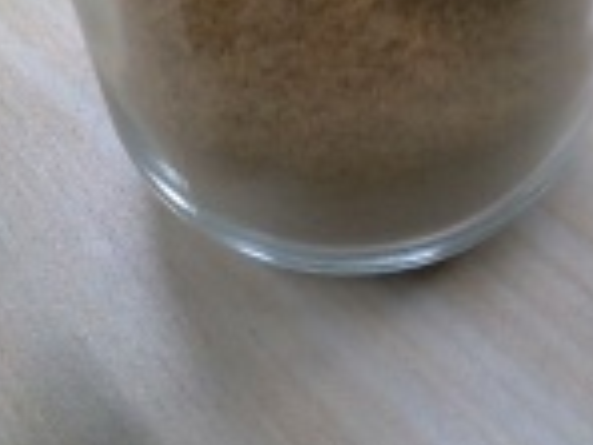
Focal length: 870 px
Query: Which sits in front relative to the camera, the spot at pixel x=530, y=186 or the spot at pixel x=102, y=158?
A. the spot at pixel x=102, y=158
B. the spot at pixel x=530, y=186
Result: B
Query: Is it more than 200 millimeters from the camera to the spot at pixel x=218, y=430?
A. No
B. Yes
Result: A
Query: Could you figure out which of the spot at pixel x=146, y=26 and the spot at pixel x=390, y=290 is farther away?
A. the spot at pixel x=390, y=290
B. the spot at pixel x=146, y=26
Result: A
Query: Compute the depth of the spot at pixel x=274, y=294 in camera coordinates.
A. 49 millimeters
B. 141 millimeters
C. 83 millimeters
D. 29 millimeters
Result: B
